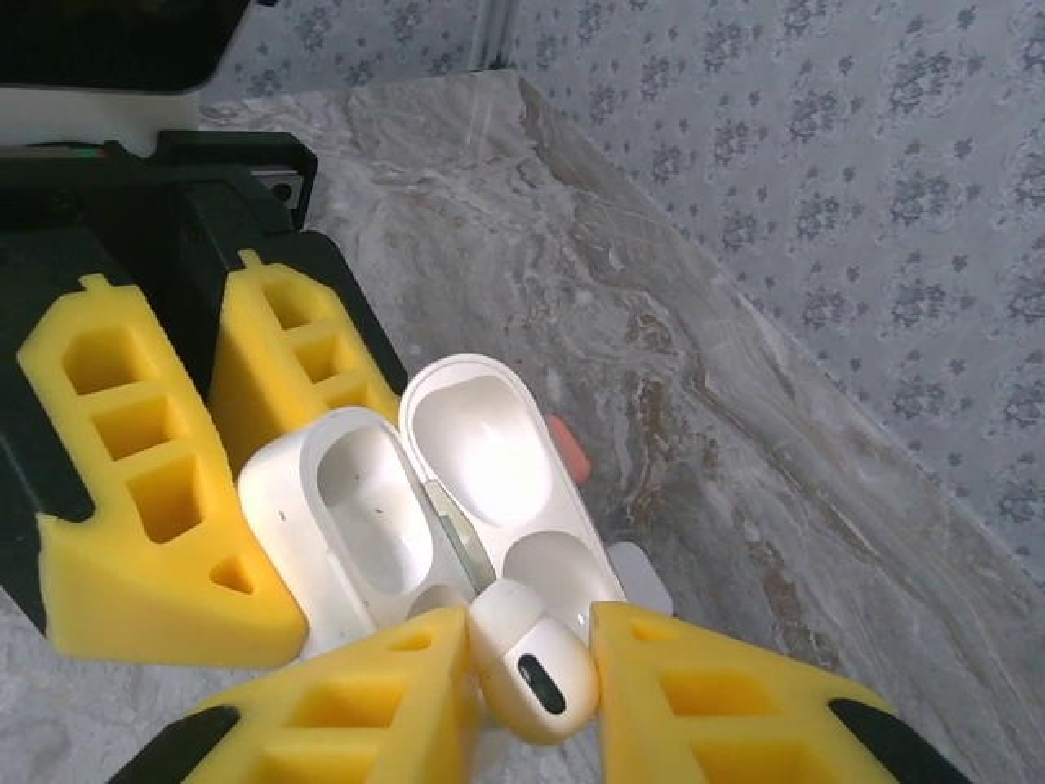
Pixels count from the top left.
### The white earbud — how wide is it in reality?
0.6 in

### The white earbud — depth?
3.2 in

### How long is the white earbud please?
0.8 in

